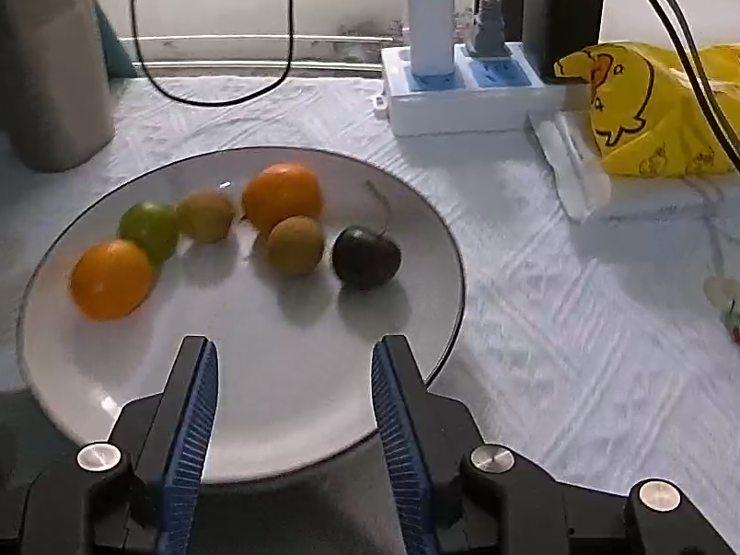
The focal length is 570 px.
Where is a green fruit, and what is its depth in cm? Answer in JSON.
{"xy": [150, 225], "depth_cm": 25.1}
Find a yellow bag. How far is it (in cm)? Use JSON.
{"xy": [651, 130], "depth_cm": 22.8}
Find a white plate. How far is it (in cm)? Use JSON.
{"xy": [293, 341], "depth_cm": 21.9}
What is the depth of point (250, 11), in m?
1.844
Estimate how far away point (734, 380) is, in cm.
17.2
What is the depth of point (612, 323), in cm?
20.9
